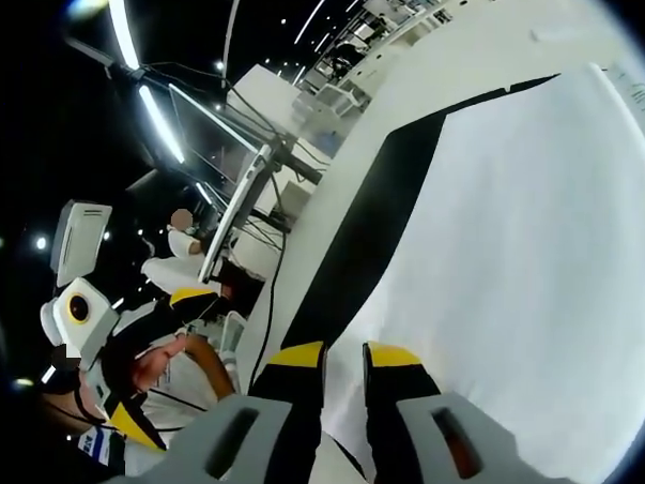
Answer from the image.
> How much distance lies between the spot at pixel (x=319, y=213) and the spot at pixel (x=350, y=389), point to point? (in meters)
About 0.255 m, straight-line.
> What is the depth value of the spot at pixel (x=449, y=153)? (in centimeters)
14.5 cm from the camera.
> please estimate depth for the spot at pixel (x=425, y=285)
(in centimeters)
11.1 cm, roughly.
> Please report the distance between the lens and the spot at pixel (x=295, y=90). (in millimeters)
Approximately 3705 mm.
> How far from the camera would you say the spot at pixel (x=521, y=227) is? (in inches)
2.8 in, roughly.
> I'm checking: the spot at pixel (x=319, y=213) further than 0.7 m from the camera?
No.
